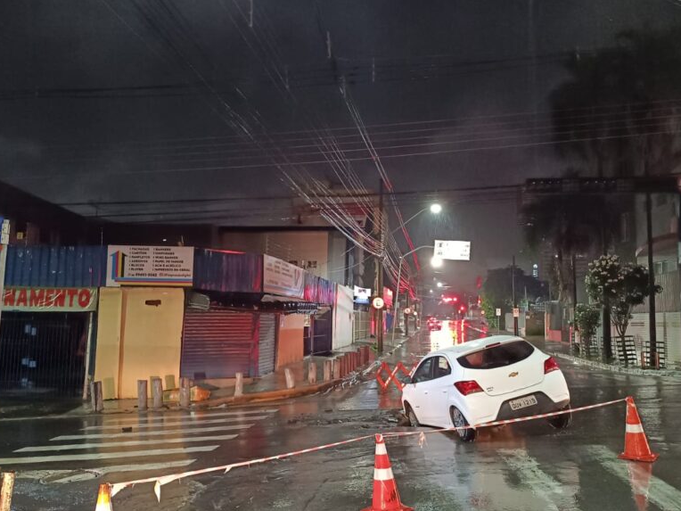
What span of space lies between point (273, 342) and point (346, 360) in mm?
3081

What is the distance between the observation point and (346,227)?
37232 mm

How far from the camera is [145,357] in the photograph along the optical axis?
15.8 metres

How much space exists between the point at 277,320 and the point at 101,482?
14.7m

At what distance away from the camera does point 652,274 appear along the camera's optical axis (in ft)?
83.0

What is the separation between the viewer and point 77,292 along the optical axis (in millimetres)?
15677

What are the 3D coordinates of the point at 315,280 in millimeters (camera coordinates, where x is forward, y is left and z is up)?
(25153, 1108, -1104)

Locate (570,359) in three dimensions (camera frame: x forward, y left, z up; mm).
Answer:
(29726, -11594, -5294)

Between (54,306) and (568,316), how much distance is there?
4014 centimetres

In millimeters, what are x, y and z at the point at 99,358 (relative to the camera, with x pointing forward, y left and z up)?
(15443, 6719, -2856)

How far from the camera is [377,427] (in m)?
10.8

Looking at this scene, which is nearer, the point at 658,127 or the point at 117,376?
the point at 117,376

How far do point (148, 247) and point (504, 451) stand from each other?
11.2 metres

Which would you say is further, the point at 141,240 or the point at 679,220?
the point at 141,240

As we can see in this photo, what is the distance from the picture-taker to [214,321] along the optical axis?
17555 millimetres

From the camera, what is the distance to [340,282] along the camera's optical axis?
3880cm

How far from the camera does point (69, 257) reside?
15.6 meters

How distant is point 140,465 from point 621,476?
6.26 m

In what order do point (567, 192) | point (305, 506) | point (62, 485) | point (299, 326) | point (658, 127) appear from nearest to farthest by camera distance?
point (305, 506)
point (62, 485)
point (567, 192)
point (299, 326)
point (658, 127)

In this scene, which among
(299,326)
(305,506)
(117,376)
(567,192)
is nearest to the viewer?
(305,506)

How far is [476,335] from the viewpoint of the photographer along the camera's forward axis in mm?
48990

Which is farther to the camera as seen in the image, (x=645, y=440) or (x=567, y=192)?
(x=567, y=192)

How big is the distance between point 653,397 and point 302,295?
39.3 feet
